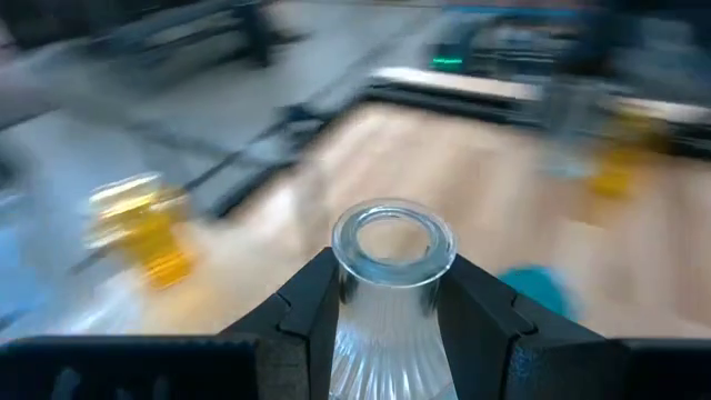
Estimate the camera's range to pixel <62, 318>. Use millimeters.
282 millimeters
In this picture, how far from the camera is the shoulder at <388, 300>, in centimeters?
9.0 centimeters
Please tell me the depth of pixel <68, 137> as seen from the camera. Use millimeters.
2706 millimeters
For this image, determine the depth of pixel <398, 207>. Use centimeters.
10.3 centimeters
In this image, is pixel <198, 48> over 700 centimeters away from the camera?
no
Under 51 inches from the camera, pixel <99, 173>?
no
